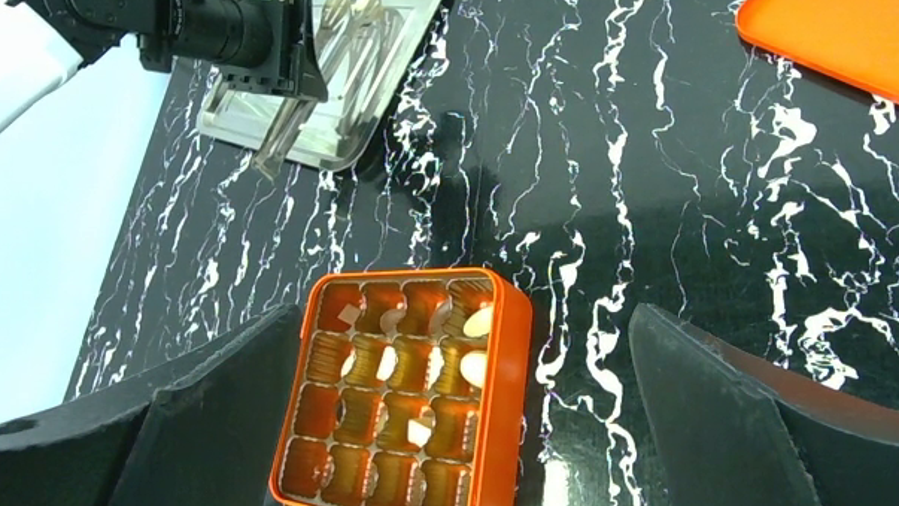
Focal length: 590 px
Seen from the wrist camera, the tray located at (x=846, y=6) is offset from the fingertips by 274 mm right.
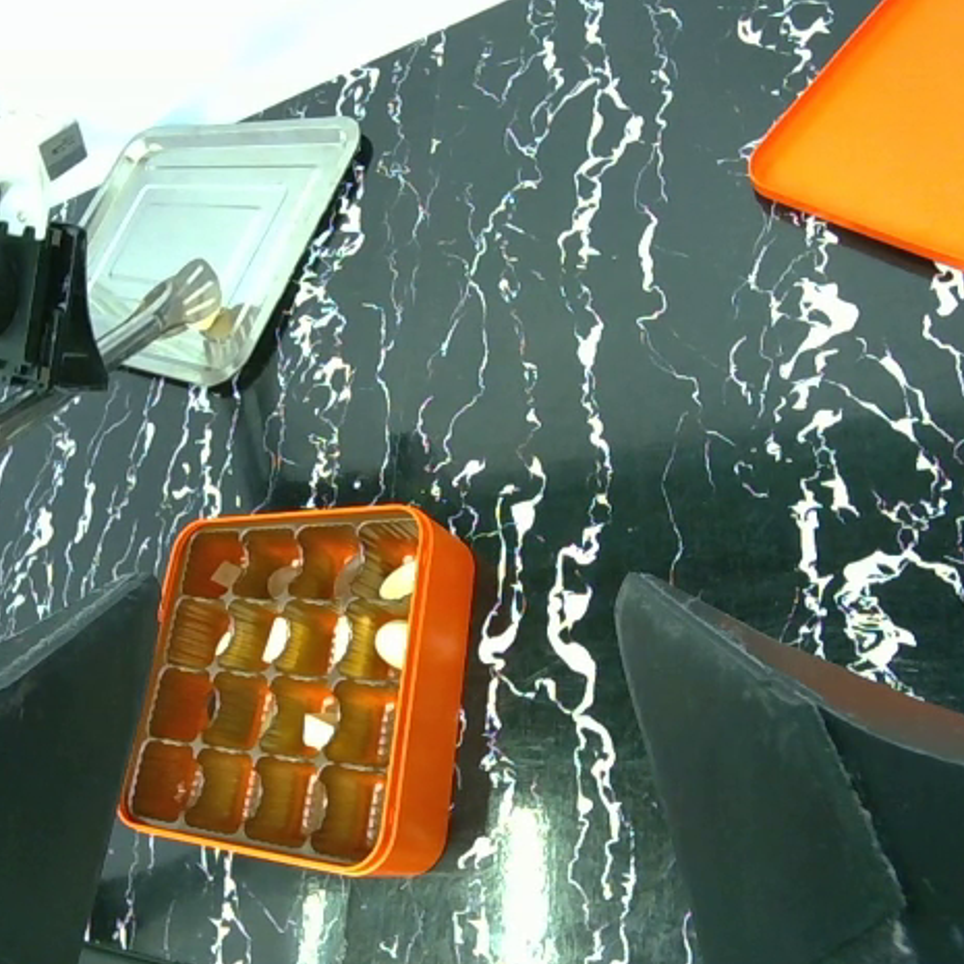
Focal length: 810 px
Seen from the wrist camera, the tray located at (x=913, y=144) is offset from the fingertips by 275 mm right.
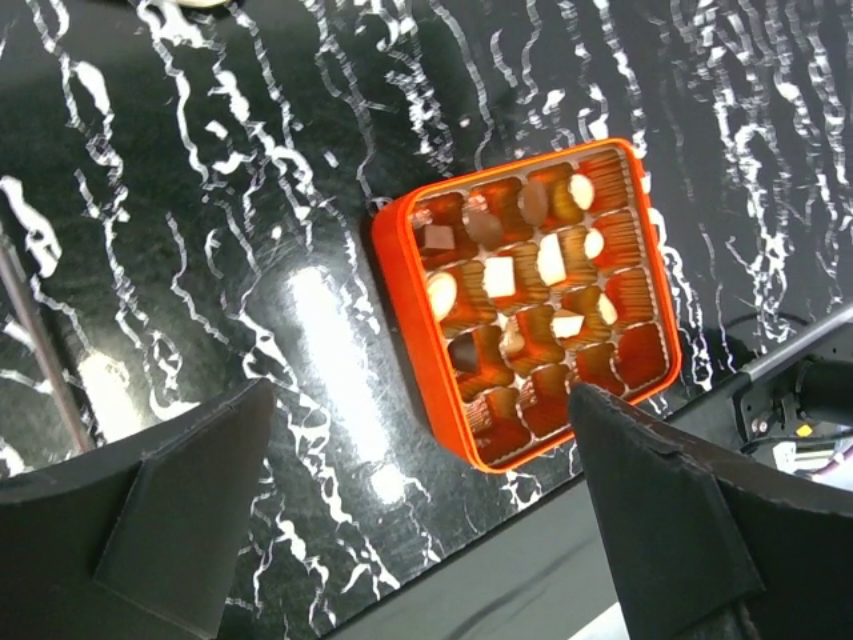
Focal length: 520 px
Seen from the wrist camera, the orange box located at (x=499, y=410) is offset from the fingertips by 52 mm right.
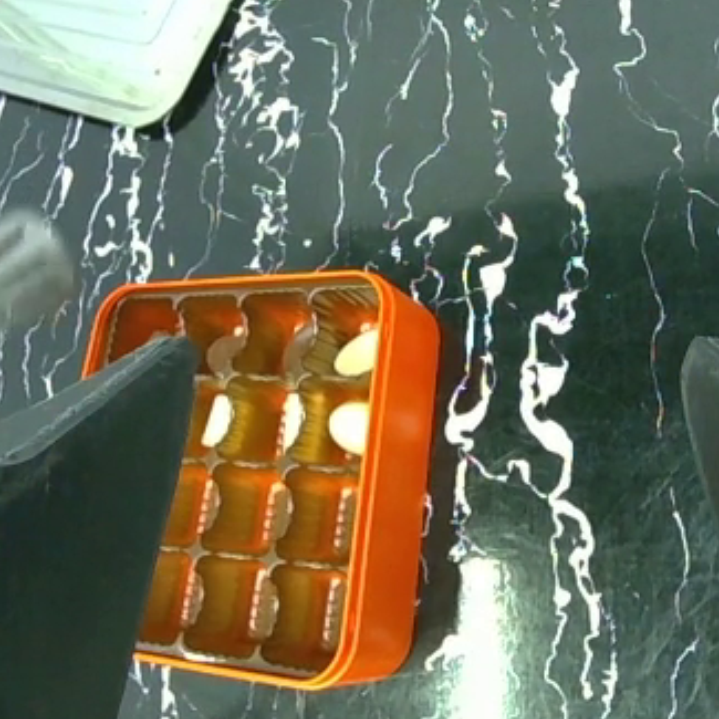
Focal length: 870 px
Seen from the wrist camera, the orange box located at (x=290, y=560) is offset from the fingertips by 70 mm left.
